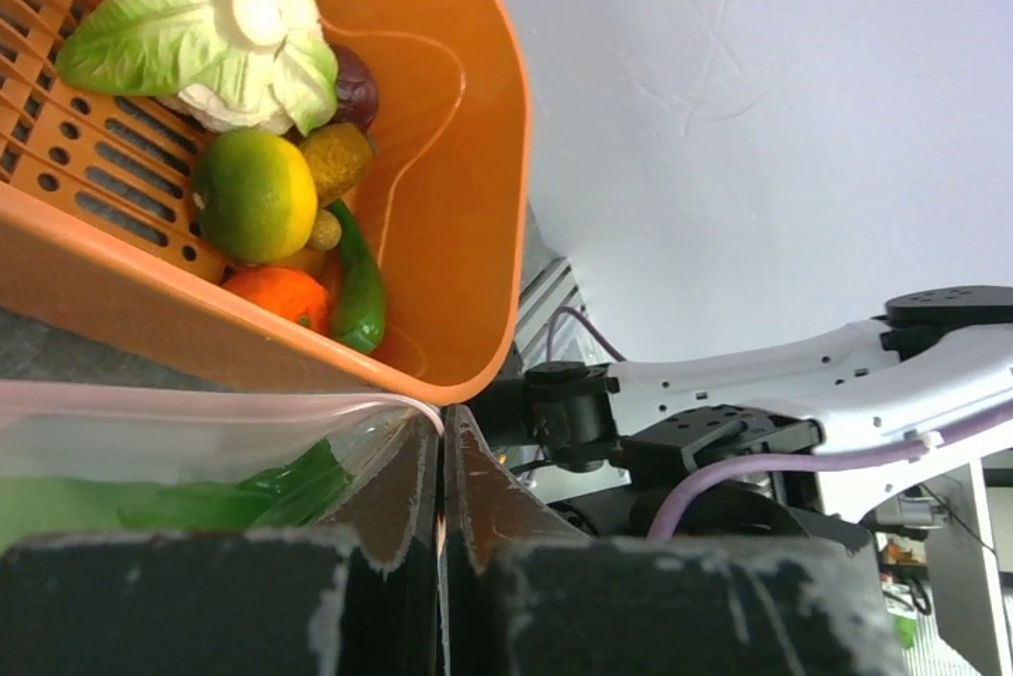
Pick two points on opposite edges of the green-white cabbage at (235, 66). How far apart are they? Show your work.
Real size ≈ 14.3 cm
Edges: (56, 66), (336, 66)
Size in the image = 336 - 56 = 280 px
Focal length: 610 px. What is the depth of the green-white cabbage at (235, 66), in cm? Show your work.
Distance from the camera = focal length × real size / size in the image = 610 × 14.3 / 280 = 31.2 cm
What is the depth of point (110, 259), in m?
0.169
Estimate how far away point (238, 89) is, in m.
0.316
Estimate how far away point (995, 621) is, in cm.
85.5
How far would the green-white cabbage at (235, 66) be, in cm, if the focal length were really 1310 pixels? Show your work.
Distance from the camera = focal length × real size / size in the image = 1310 × 14.3 / 280 = 66.9 cm
